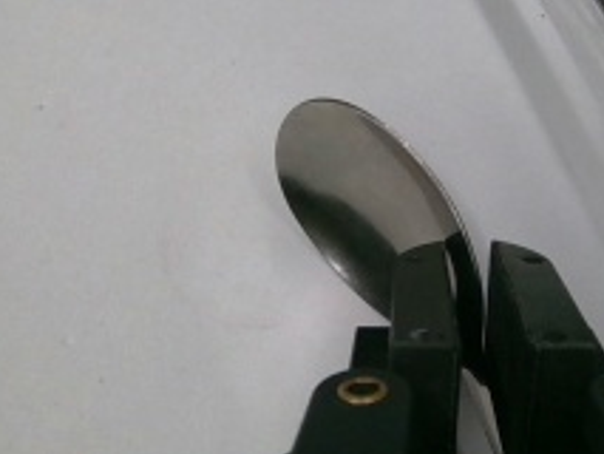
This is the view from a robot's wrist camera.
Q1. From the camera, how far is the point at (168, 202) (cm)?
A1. 13.3 centimeters.

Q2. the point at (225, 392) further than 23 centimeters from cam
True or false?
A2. False.

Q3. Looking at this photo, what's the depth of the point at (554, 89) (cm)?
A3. 13.6 centimeters.

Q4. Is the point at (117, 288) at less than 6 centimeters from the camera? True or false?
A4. False.

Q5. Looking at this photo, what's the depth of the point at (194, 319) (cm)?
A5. 12.1 centimeters.

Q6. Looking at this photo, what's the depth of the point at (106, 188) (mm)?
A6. 136 millimeters.

